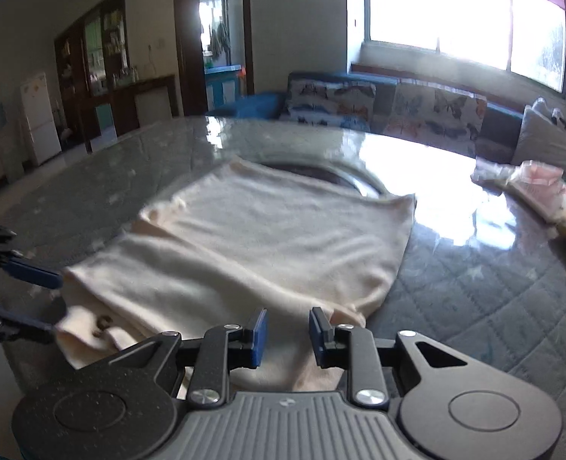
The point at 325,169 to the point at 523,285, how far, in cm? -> 31.9 centimetres
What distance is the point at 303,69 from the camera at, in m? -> 1.888 metres
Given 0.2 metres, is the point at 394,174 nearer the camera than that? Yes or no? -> no
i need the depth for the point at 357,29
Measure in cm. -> 184.6 centimetres
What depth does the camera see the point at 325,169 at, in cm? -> 42.4 centimetres
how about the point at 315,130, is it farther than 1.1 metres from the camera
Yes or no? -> no
